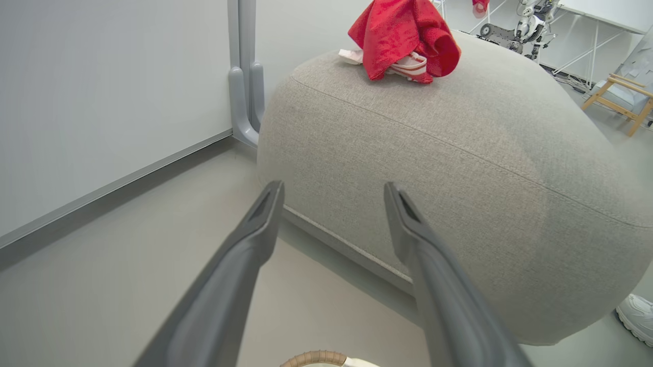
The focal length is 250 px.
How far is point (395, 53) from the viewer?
1.034ft

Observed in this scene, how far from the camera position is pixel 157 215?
0.515m

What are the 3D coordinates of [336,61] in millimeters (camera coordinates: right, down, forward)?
(16, -179, 389)

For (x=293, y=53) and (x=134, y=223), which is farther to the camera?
(x=293, y=53)

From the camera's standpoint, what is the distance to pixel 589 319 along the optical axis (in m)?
0.286

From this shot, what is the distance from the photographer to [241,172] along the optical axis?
0.659m

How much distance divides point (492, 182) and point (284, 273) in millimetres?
378

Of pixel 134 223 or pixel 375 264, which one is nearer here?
pixel 375 264

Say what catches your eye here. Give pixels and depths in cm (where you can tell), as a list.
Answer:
- shoe (635,316)
- grey seat (459,168): 28.8 cm

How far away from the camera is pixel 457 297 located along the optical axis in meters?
0.061

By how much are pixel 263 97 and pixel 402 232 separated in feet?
2.266

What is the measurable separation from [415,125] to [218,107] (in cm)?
49.0

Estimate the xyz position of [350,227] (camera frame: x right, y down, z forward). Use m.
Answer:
(0.038, 0.081, 0.389)

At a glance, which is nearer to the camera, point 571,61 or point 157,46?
point 157,46

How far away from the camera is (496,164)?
0.921 ft

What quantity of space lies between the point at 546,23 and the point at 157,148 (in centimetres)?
326.9

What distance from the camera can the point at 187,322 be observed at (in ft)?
0.178

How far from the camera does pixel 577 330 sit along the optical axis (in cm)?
30.3
